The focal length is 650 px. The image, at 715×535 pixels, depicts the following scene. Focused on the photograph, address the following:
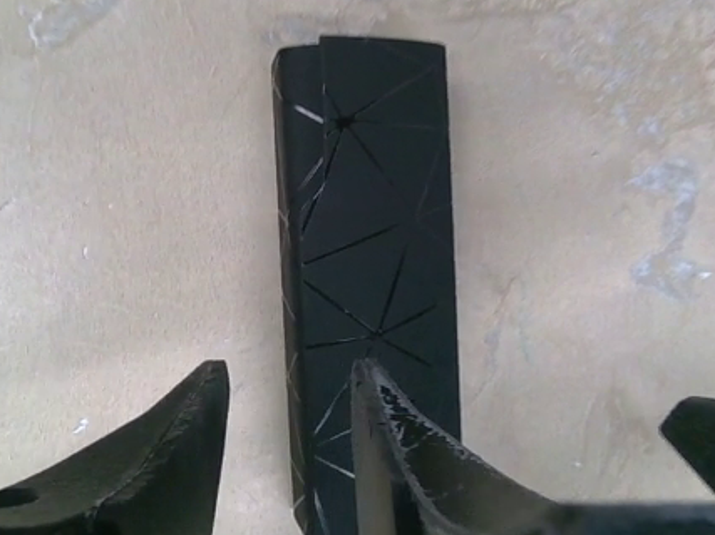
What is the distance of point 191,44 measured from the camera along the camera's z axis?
217mm

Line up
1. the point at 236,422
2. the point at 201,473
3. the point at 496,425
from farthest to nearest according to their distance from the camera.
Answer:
the point at 496,425, the point at 236,422, the point at 201,473

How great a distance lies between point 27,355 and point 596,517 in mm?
214

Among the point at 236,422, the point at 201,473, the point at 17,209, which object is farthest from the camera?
the point at 236,422

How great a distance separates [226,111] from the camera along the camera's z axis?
0.222 m

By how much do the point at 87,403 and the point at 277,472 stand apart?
0.231 feet

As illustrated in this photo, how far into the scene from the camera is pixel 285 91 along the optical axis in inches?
7.84

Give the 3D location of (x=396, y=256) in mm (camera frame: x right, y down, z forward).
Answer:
(12, -3, 203)

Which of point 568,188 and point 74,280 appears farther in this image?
point 568,188

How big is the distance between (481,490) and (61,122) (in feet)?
0.615

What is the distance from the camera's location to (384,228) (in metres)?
0.201

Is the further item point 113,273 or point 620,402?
point 620,402

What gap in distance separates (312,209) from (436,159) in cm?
4.4

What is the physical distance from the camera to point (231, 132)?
222 millimetres

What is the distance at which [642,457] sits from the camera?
0.901 ft

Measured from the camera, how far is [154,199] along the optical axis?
0.217m

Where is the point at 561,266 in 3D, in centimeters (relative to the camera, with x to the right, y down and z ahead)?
(8.0, 0.0, 25.9)

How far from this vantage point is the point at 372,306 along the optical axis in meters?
0.200

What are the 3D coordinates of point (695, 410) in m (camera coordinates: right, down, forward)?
(0.076, 0.032, 0.150)

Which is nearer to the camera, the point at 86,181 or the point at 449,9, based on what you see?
the point at 86,181

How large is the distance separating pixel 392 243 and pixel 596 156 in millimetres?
108

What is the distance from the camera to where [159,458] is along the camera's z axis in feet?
0.283

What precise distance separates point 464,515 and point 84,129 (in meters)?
0.190
